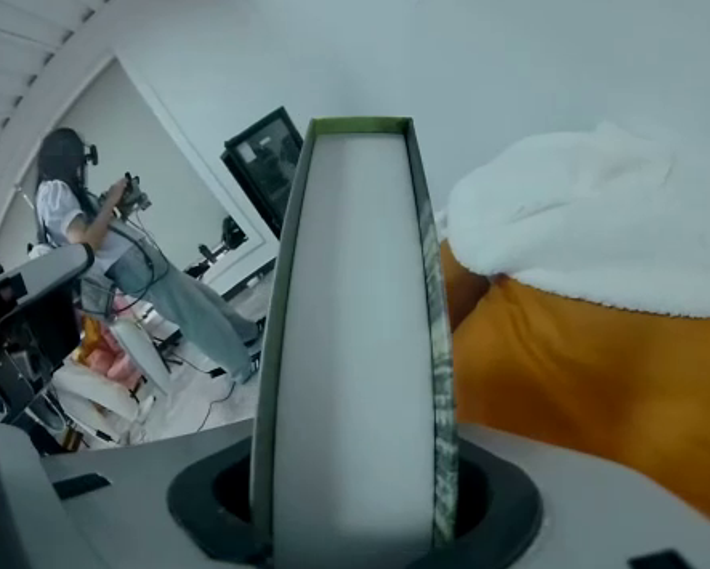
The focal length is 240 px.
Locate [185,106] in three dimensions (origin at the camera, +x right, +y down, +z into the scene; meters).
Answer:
(-1.302, -1.382, 1.404)

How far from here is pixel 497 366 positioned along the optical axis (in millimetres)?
298

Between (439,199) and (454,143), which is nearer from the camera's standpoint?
(454,143)

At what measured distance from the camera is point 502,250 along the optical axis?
1.005 ft

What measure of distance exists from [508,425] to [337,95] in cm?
151.6

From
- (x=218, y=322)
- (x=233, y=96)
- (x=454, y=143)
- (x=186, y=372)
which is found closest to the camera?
(x=454, y=143)

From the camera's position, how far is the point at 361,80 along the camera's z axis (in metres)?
0.841

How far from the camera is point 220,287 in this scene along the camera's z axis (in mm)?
2155

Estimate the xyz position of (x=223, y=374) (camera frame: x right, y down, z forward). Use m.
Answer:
(-0.886, 0.602, 1.458)

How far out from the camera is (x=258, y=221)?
2015 mm

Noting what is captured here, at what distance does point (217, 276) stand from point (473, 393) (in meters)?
2.325

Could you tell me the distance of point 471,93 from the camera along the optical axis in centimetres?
45.9

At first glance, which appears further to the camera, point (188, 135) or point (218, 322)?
point (188, 135)

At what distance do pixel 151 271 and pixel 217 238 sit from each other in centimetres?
141.9

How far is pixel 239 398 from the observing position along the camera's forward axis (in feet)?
4.040

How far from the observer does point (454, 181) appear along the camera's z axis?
76.2cm

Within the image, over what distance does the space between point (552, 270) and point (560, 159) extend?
170 millimetres
